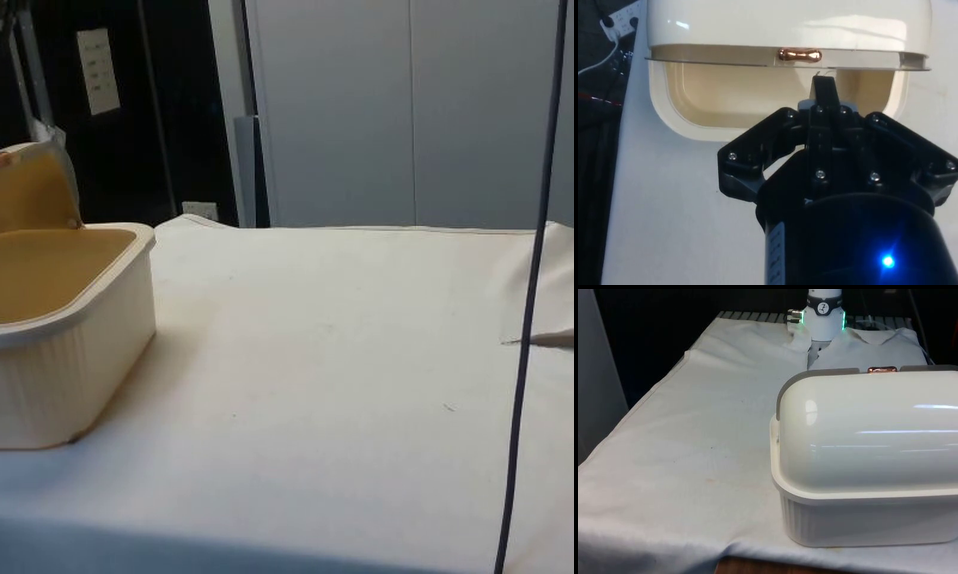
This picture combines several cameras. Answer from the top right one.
What depth does the camera see the handle at column 798, row 56 at in mm?
Answer:
~362 millimetres
which one is more distant the point at column 901, row 18 or the point at column 939, row 220
Answer:
the point at column 939, row 220
For this image, determine the depth of the point at column 586, row 175. Report lengths in mm.
Answer:
~1318 millimetres
